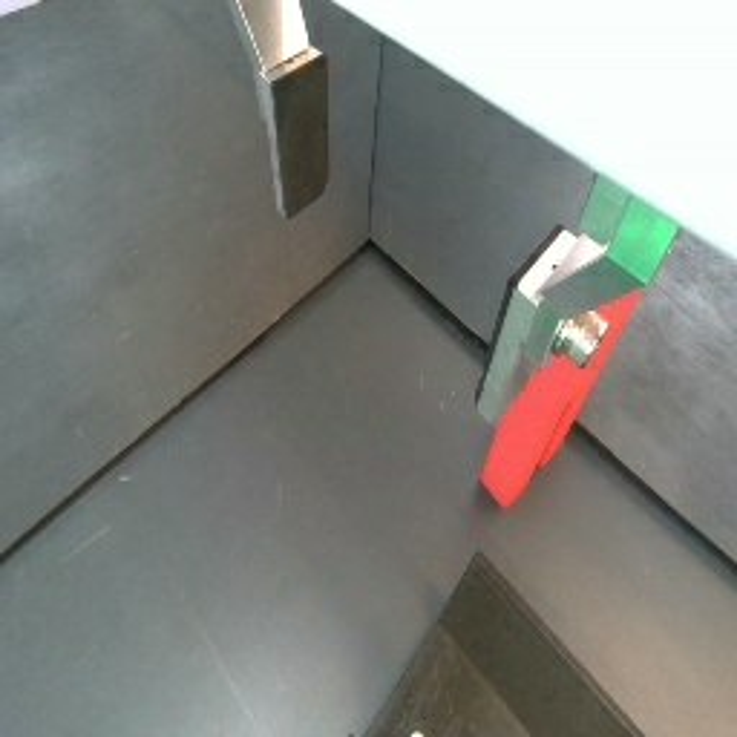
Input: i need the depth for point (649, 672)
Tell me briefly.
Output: 25.4 cm, roughly.
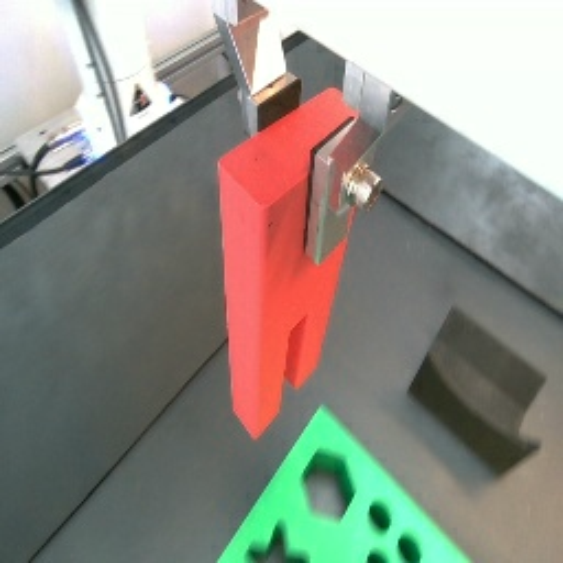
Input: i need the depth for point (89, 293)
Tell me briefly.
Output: 37.1 cm, roughly.
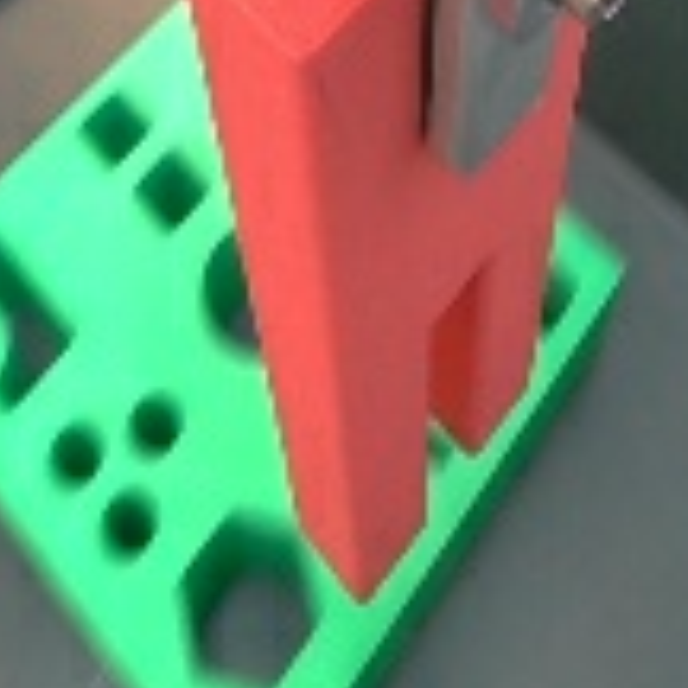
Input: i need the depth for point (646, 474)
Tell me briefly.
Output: 44.6 cm, roughly.
